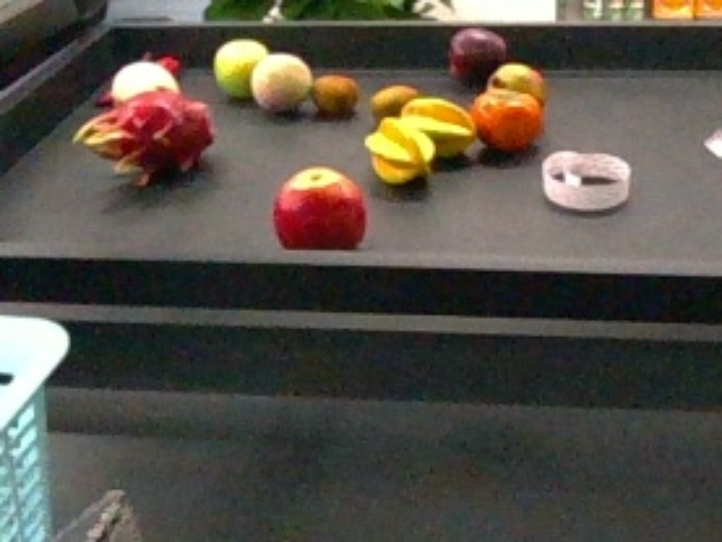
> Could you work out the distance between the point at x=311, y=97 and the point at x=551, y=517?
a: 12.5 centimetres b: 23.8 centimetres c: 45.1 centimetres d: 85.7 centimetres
d
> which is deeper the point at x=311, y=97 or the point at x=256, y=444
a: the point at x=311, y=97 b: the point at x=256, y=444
a
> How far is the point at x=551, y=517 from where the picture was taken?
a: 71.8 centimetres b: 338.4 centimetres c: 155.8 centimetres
a
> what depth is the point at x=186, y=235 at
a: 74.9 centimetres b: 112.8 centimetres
b
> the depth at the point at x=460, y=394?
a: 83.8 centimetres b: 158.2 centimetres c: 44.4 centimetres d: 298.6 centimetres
a
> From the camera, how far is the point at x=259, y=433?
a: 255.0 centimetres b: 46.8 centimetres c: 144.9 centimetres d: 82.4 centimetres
d
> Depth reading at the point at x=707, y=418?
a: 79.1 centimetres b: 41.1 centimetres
a
